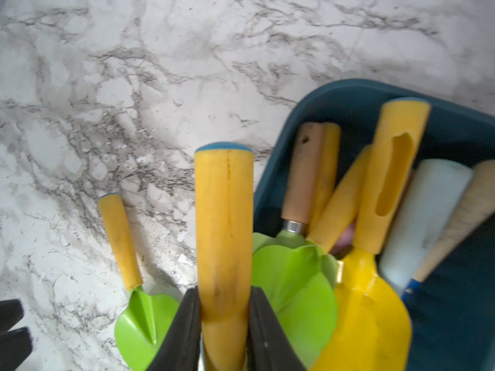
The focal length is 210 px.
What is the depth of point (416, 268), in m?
0.14
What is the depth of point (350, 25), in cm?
21.9
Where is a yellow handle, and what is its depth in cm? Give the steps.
Position in the image: (110, 205)
Opposite edges: (110, 245), (132, 238)
Span in pixels = √((132 − 110)² + (245 − 238)²) = 23 px
Actual span ≈ 2.3 cm
Depth = focal length × actual span ÷ span in pixels = 210 × 2.3 ÷ 23 = 21.0 cm
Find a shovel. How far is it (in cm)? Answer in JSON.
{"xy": [144, 322], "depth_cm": 20.5}
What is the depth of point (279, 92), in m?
0.23
